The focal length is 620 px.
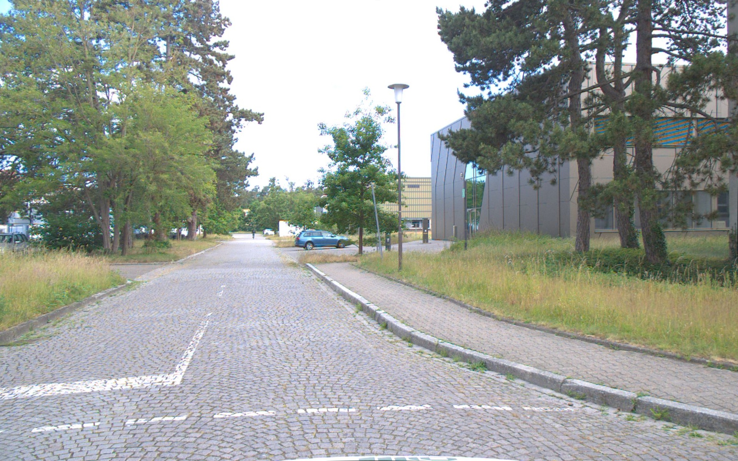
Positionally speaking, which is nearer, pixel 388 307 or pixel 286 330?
pixel 286 330

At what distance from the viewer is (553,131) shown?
684 inches

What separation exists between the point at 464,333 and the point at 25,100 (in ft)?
85.8

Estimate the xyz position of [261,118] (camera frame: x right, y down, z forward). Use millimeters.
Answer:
(-8326, -7592, 45418)

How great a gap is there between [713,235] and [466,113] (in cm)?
2089

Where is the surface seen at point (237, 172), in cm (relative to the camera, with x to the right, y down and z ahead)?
(-1413, -534, 6374)

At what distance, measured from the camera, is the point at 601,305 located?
9057mm

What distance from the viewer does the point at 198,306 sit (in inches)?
511

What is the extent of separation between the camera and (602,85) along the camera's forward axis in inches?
802

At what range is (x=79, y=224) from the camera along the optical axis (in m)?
31.5

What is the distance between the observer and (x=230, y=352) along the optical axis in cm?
797

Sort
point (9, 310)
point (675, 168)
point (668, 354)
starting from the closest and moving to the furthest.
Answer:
point (668, 354)
point (9, 310)
point (675, 168)

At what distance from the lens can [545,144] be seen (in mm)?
17369

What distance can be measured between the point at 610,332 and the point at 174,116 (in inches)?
993

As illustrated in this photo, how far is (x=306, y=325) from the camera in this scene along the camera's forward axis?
1049cm

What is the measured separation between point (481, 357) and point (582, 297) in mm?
2891

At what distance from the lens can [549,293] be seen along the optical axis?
10345mm

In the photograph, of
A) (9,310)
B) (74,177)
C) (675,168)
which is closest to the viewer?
(9,310)

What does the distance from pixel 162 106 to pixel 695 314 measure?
26639mm

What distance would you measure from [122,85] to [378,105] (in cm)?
1278

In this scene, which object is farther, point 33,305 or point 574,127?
point 574,127

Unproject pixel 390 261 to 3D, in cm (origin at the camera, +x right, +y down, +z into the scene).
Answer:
(53, 110, 2085)

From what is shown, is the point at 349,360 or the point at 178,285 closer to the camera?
the point at 349,360
